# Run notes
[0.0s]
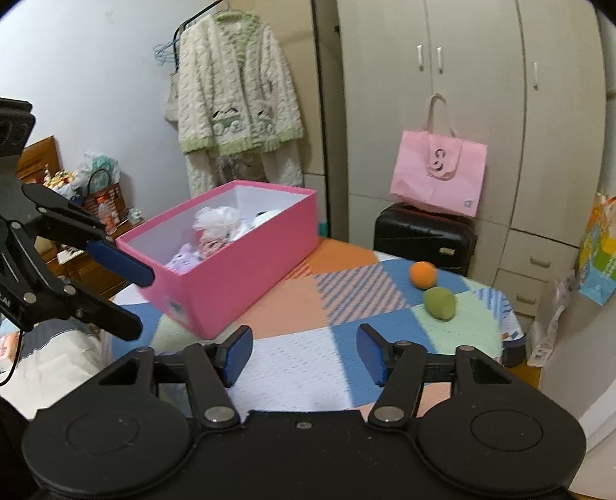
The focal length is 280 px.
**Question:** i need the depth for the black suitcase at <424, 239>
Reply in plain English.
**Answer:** I'd say 89.0 cm.

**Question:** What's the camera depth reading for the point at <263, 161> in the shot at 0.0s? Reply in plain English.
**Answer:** I'd estimate 147.0 cm.

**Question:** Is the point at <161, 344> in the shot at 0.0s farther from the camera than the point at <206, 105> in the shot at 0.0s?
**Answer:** No

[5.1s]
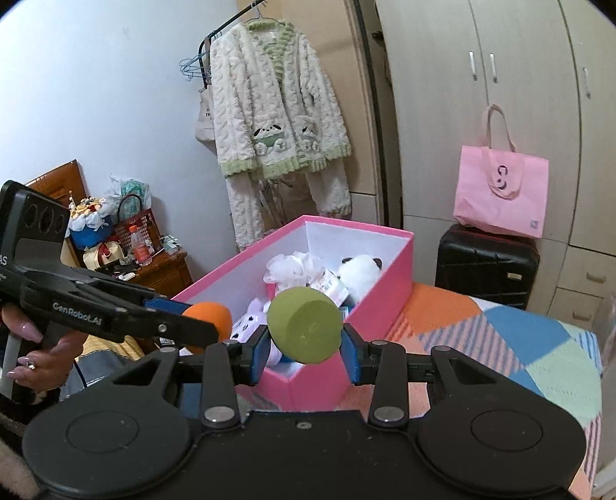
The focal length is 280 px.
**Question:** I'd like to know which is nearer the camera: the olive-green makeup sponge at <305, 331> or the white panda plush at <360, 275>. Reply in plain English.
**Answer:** The nearer one is the olive-green makeup sponge.

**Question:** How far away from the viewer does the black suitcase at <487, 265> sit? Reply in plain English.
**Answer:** About 76.1 cm from the camera.

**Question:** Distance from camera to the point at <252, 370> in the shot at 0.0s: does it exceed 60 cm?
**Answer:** No

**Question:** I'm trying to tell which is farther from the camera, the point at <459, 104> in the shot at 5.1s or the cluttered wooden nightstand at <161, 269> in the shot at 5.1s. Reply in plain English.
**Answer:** The cluttered wooden nightstand at <161, 269> in the shot at 5.1s sits farther back.

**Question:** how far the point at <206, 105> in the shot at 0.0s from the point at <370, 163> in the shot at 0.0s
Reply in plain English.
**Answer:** They're about 68.8 cm apart.

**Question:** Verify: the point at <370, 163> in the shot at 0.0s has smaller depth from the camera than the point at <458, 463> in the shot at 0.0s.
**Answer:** No

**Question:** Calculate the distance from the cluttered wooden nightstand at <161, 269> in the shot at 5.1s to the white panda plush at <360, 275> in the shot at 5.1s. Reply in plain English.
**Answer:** 95.3 cm or so.

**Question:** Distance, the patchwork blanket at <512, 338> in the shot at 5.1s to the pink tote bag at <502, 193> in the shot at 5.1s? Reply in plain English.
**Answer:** It's about 61.7 cm.

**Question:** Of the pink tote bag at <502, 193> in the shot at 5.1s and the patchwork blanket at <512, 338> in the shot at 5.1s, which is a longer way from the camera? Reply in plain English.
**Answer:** Probably the pink tote bag.

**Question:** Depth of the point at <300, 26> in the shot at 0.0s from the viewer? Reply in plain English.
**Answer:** Estimated at 98.6 cm.

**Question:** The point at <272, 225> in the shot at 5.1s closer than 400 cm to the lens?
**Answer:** Yes

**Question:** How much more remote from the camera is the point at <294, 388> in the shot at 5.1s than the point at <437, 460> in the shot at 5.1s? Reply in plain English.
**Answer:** Depth difference is 17.7 cm.

